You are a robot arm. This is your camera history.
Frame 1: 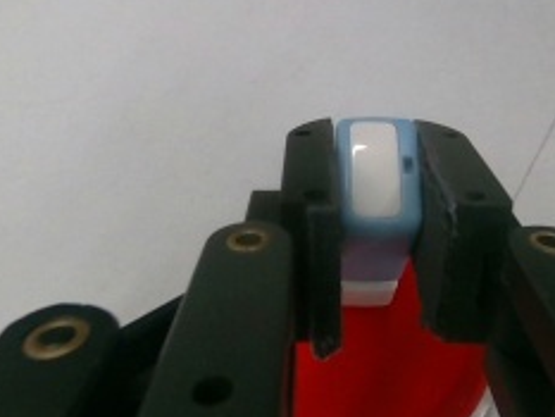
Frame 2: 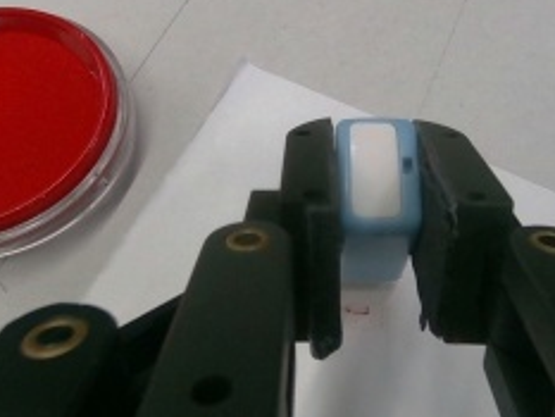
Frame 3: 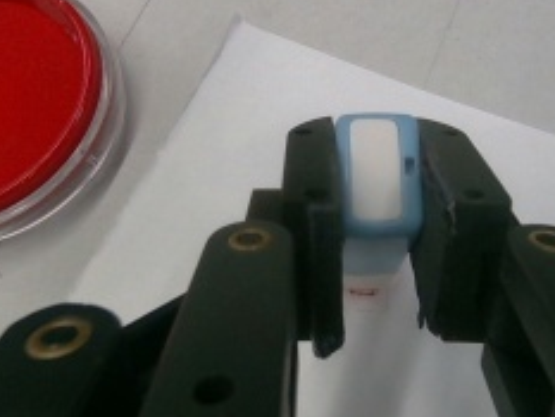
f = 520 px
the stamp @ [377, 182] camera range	10.1 cm
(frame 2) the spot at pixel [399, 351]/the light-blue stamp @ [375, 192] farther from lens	the spot at pixel [399, 351]
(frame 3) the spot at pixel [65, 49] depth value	15.0 cm
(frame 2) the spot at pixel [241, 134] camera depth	16.5 cm
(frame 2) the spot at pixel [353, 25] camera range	18.0 cm
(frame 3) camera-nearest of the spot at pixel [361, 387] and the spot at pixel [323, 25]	the spot at pixel [361, 387]
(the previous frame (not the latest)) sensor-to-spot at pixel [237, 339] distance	6.1 cm
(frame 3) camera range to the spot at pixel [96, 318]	6.7 cm
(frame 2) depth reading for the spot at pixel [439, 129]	10.6 cm
